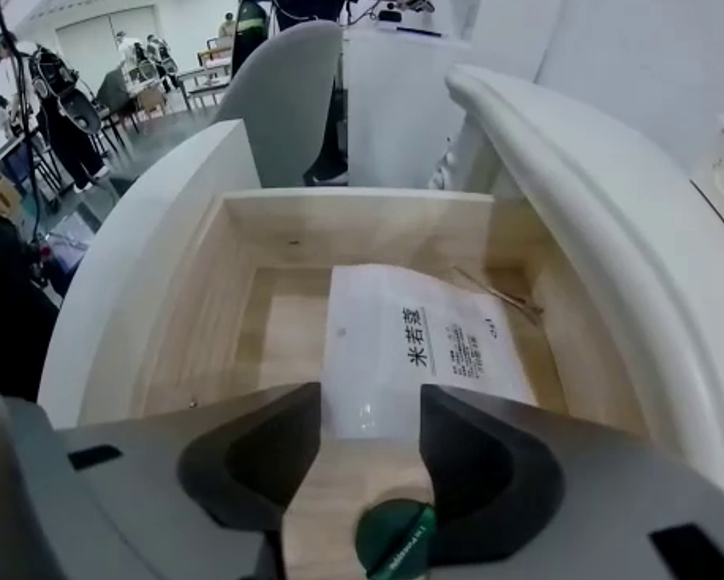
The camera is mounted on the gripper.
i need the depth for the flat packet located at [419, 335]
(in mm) Its depth is about 170 mm.
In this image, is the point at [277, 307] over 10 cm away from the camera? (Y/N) Y
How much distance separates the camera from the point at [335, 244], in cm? About 17.6 cm.
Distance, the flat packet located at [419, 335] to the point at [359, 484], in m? About 0.107 m.
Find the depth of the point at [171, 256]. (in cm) Somewhere near 10.0 cm.
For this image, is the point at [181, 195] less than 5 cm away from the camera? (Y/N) N
